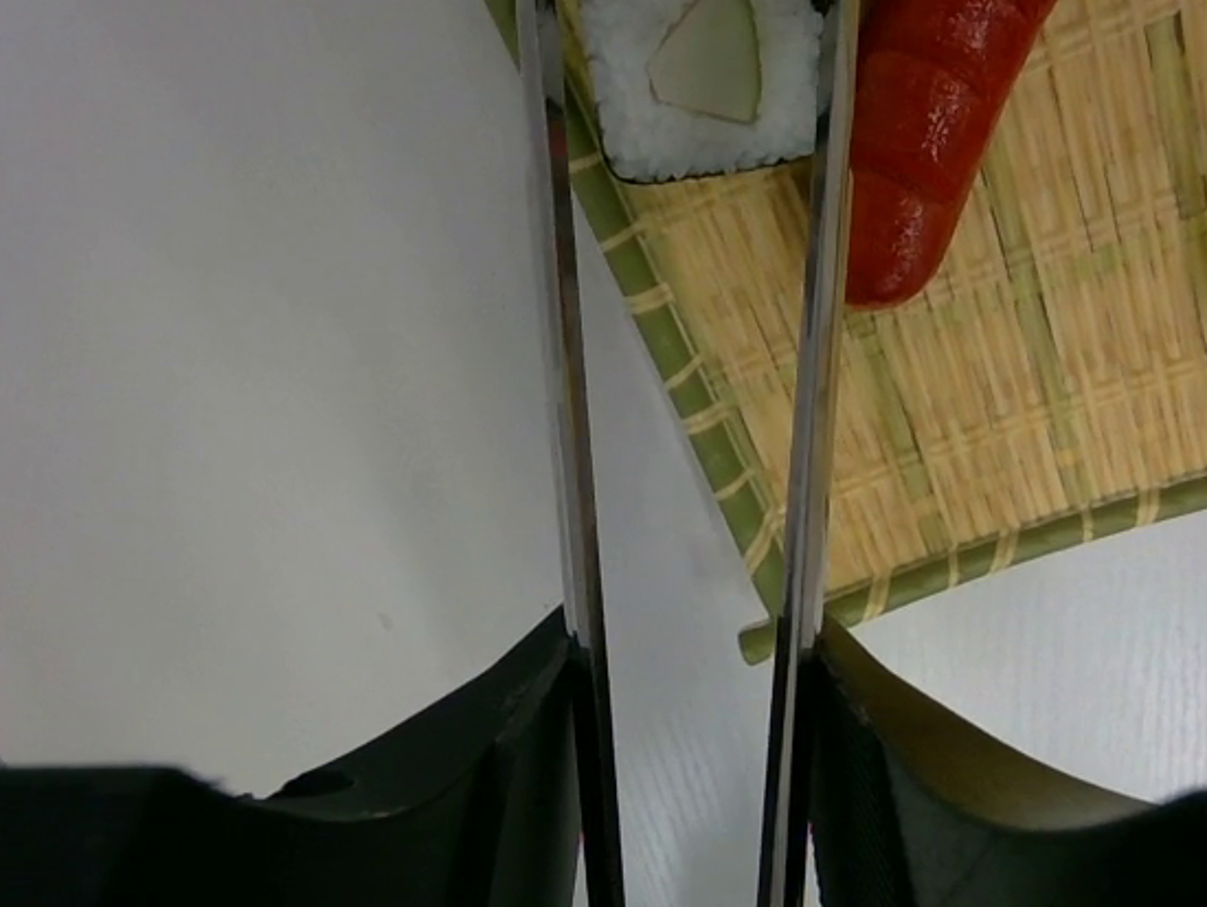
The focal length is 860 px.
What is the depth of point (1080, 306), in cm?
18.1
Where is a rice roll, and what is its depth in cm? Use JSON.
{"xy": [705, 66], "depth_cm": 14.5}
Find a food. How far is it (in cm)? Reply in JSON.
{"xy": [944, 45], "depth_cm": 13.7}
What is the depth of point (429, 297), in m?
0.201
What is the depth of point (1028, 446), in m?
0.196
